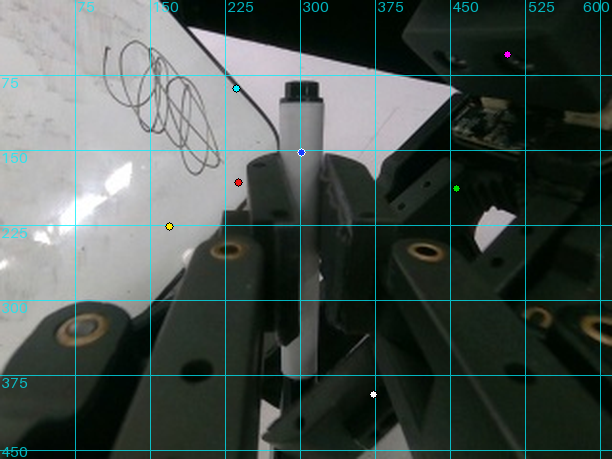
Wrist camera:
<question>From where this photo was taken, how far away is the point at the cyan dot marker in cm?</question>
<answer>About 26.9 cm from the camera.</answer>
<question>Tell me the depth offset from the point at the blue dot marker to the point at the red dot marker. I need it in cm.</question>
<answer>Something like 14.1 cm.</answer>
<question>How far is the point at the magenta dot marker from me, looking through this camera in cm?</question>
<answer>9.5 cm or so.</answer>
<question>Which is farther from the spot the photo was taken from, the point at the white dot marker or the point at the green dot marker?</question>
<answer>The point at the green dot marker is farther.</answer>
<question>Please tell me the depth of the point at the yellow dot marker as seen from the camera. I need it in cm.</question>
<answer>Depth: 21.2 cm.</answer>
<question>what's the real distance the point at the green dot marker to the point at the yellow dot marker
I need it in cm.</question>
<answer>14.1 cm</answer>
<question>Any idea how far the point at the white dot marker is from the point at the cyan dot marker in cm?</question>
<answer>approx 21.9 cm</answer>
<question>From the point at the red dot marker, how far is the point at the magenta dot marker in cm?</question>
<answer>It comes to 17.5 cm.</answer>
